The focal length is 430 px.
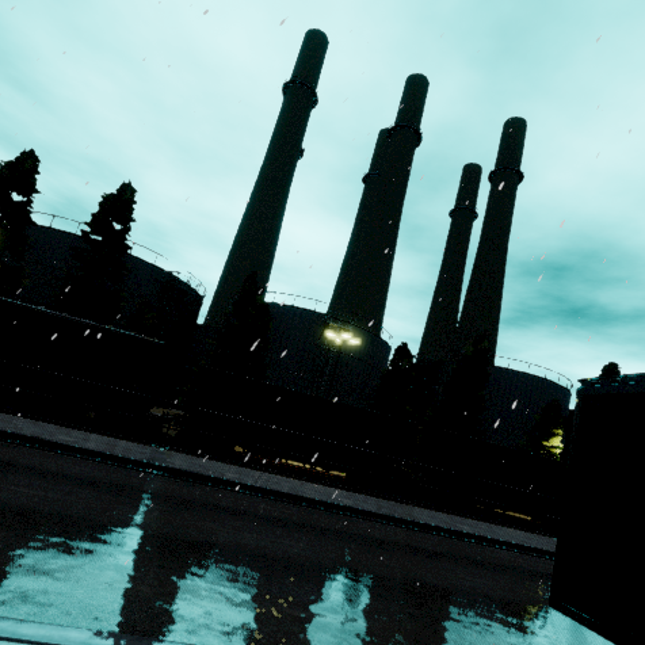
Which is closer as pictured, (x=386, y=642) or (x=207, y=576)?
(x=386, y=642)

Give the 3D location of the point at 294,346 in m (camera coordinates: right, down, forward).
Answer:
(-2.49, 2.51, 39.95)

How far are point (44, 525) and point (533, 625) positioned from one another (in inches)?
343

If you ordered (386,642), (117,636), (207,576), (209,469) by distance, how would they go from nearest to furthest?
(117,636), (386,642), (207,576), (209,469)

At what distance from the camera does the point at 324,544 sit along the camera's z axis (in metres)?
9.92

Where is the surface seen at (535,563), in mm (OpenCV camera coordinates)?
(7570, 8601, 14409)

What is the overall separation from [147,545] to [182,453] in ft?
47.5

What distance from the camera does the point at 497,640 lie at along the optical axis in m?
6.31

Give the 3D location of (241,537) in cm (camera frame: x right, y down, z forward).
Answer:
(-169, 458, 881)

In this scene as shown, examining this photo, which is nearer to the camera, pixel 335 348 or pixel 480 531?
pixel 480 531

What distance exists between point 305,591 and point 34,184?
33475mm

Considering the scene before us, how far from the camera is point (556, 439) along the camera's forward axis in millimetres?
36254

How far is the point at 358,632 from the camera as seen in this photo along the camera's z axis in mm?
5463

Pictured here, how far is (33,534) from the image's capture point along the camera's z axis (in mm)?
6307

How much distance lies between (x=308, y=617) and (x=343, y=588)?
168cm

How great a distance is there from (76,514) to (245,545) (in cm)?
315

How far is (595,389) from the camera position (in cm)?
534

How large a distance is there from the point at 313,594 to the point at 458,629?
237 centimetres

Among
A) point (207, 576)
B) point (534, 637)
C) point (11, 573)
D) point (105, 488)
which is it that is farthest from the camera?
point (105, 488)

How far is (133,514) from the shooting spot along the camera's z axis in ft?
28.4

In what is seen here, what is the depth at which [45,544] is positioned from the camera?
238 inches

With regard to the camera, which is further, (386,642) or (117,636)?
(386,642)

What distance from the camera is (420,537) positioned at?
553 inches
